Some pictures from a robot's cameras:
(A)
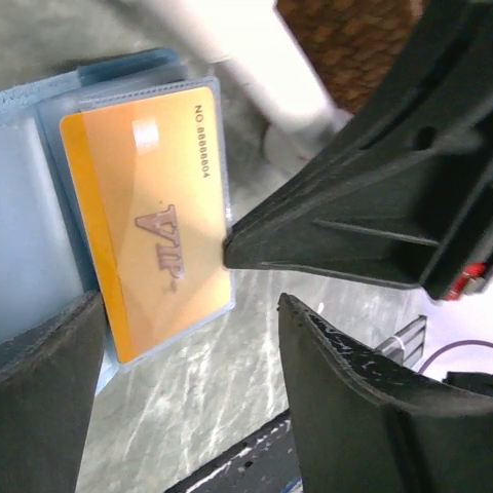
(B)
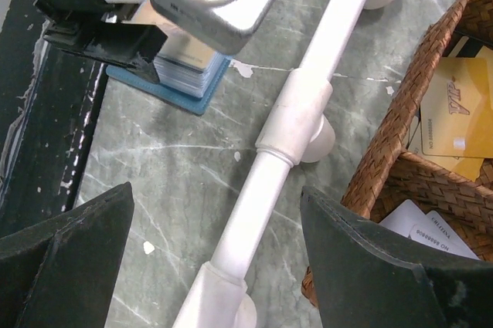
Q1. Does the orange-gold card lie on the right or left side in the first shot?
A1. Left.

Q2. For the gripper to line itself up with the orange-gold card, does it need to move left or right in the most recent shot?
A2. Right.

